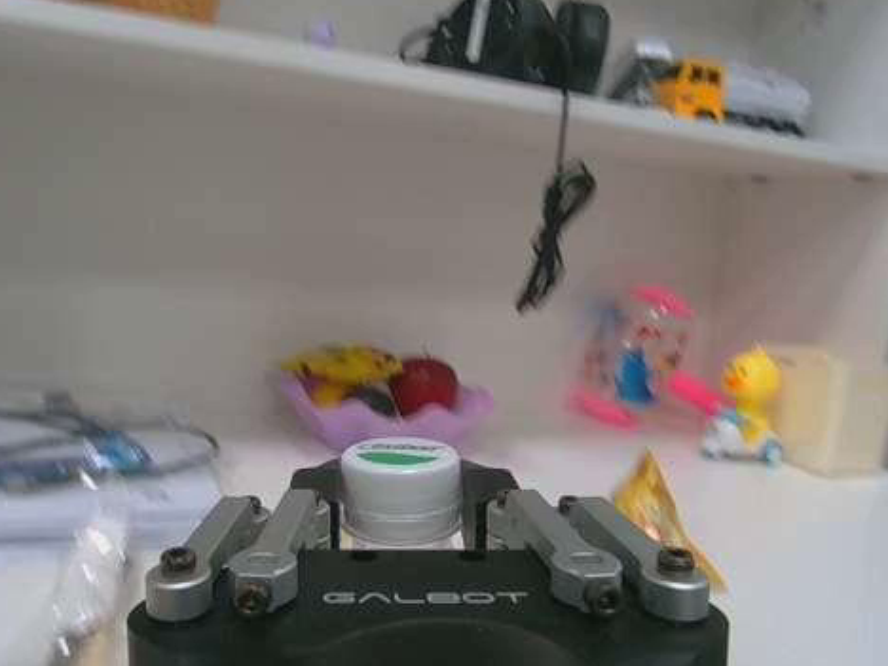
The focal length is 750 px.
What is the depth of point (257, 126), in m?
0.780
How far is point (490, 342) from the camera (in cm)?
92.1
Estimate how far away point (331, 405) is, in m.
0.720
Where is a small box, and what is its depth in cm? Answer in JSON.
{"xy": [833, 414], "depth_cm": 76.9}
